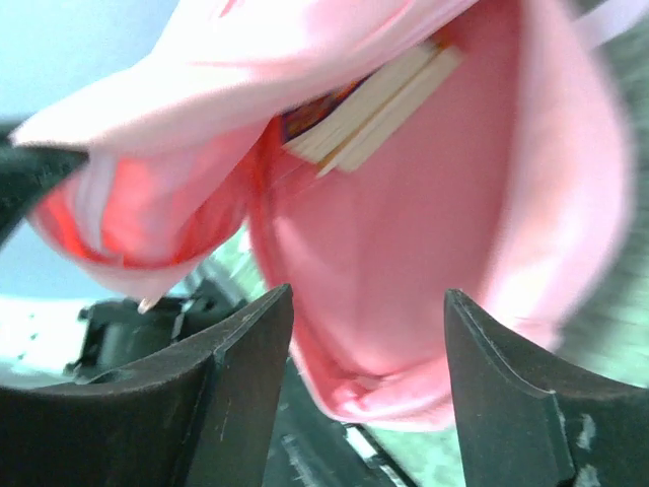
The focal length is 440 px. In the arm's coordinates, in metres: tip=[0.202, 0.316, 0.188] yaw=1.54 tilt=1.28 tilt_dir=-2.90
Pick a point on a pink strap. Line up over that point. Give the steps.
Pink strap: at (600, 25)
Spot straight below the gripper: (563, 334)
Gap right in the picture ≈ 0.053 m
Gap up in the picture ≈ 0.200 m
Picture right, in the arm's axes = (cos(yaw), sin(yaw)) = (cos(1.54), sin(1.54)) = (0.031, 1.000)
Picture up, in the arm's axes = (-sin(yaw), cos(yaw)) = (-1.000, 0.031)
Move = gap right × picture right + gap up × picture up = 0.053 × (0.031, 1.000) + 0.200 × (-1.000, 0.031) = (-0.198, 0.059) m
New position = tip + move = (0.202, 0.316) + (-0.198, 0.059) = (0.004, 0.375) m
Distance to move = √((-0.198)² + 0.059²) = 0.207 m
Lined up before the move (within 0.02 m)? 0.207 ≥ 0.02, so no
